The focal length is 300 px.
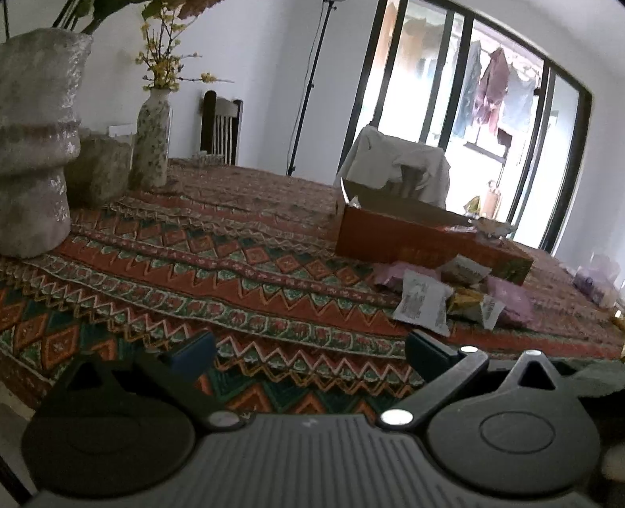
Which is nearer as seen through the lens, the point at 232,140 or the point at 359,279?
the point at 359,279

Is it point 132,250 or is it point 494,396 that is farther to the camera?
point 132,250

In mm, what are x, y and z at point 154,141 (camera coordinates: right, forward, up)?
(-287, 458, 205)

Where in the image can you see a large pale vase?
[32,154]

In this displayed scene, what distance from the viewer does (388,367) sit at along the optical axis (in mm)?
217

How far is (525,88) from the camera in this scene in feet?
7.61

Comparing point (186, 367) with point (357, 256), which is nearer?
point (186, 367)

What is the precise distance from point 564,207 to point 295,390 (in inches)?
128.31

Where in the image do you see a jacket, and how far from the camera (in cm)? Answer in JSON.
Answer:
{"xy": [397, 166], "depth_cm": 134.4}

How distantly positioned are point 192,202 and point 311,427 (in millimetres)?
468

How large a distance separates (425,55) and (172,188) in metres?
2.42

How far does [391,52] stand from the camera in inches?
70.73

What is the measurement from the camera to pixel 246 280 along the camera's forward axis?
0.953 feet

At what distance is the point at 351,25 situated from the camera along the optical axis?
1.67m

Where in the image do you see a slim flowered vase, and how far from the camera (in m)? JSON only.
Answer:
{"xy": [153, 146], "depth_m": 0.459}

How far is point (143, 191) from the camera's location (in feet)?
1.52

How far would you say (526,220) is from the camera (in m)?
2.35

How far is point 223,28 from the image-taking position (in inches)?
30.78

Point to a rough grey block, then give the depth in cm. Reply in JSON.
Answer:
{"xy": [99, 174], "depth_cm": 35.3}

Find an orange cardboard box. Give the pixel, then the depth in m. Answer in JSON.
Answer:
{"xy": [417, 241], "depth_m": 0.381}

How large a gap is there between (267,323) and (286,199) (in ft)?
1.32

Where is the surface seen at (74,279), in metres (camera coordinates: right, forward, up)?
(-0.222, 0.211, -0.022)
